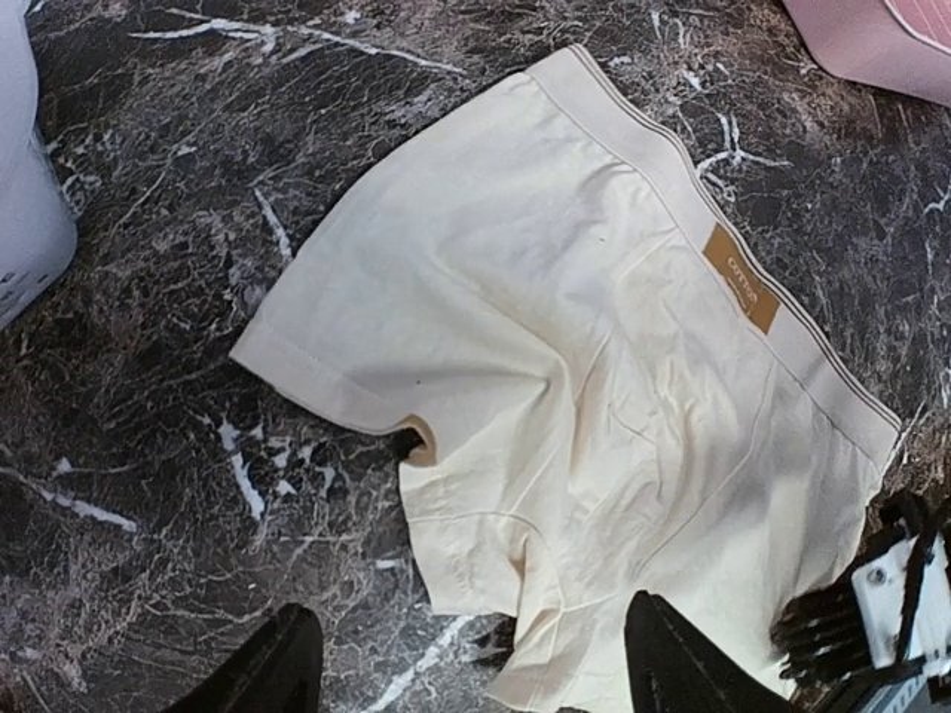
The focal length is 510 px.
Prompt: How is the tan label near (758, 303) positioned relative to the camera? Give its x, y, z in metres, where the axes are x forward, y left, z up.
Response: (0.225, -0.148, 0.027)

